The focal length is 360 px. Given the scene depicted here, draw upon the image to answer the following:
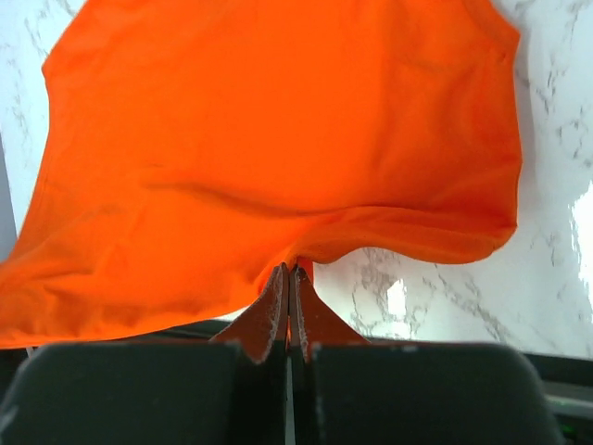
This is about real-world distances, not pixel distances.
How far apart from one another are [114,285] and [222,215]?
0.541 ft

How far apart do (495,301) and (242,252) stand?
0.678ft

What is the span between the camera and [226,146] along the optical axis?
1.113ft

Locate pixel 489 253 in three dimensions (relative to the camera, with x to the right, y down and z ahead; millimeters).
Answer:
(119, 18, 220)

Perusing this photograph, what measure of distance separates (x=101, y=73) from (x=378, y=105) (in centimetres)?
35.6

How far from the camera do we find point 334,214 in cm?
28.5

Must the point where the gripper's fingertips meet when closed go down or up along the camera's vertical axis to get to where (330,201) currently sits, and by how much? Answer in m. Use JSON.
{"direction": "up", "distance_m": 0.038}

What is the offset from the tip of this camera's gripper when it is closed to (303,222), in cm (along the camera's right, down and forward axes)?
(0.9, -2.1, 15.1)

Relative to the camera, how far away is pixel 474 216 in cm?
23.0

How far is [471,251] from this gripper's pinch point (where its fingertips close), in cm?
13.2

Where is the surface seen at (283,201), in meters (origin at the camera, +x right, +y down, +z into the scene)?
(-0.010, -0.019, 0.313)

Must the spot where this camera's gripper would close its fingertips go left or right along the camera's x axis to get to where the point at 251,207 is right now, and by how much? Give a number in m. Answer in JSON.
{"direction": "left", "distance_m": 0.037}

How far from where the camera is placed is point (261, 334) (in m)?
0.079

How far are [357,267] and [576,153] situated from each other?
0.161 metres

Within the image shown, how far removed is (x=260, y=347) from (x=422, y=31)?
24.4cm

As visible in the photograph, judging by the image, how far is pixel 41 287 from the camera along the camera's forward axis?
16.29 inches

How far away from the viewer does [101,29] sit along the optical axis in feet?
1.395

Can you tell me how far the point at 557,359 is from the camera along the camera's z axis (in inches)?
8.73

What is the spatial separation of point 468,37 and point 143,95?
1.070ft

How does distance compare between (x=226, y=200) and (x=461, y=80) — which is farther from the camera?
(x=226, y=200)

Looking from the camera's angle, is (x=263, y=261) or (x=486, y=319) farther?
(x=263, y=261)

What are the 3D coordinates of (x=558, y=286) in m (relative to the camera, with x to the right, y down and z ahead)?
(0.160, 0.038, 0.218)

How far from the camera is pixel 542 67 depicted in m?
0.209

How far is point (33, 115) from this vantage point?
0.609m

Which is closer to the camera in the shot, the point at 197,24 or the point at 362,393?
the point at 362,393

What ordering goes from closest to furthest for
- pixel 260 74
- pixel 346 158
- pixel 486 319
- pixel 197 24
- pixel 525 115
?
pixel 525 115, pixel 486 319, pixel 346 158, pixel 260 74, pixel 197 24

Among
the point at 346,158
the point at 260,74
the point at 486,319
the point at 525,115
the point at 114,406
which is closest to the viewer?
the point at 114,406
